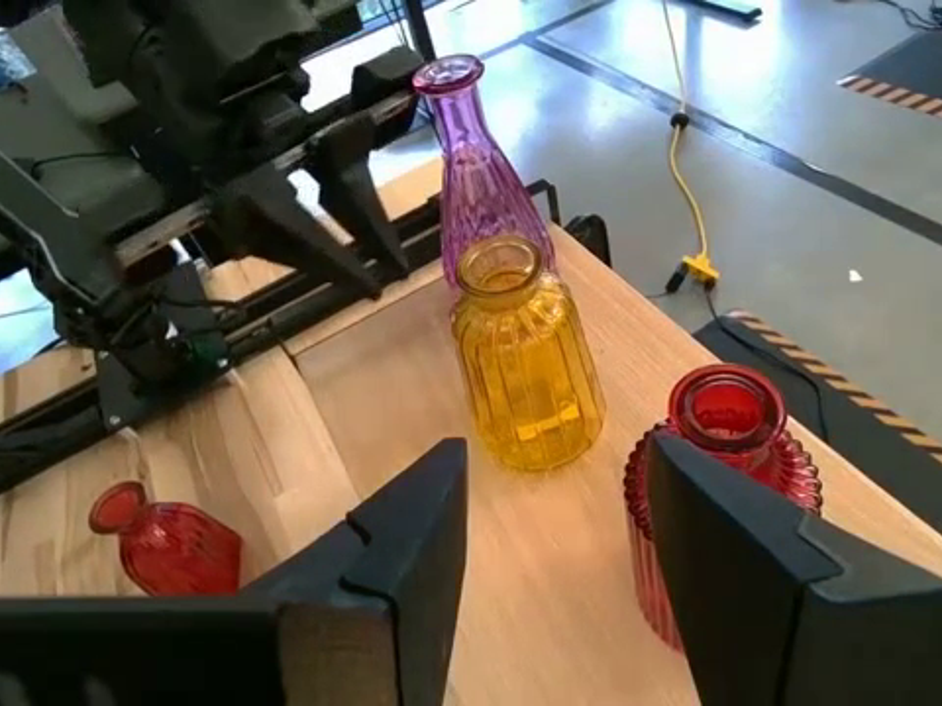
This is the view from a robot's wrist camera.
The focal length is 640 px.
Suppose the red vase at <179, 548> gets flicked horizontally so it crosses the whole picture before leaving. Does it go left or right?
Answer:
right
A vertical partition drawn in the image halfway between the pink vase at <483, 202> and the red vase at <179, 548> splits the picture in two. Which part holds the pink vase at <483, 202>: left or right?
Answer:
right
